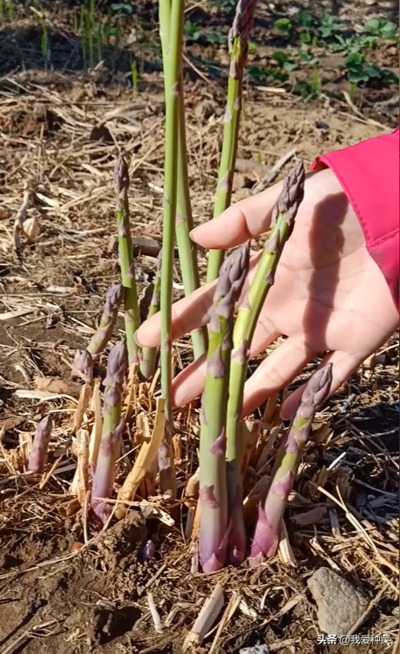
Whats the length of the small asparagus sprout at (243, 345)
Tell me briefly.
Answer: About 256 mm, I think.
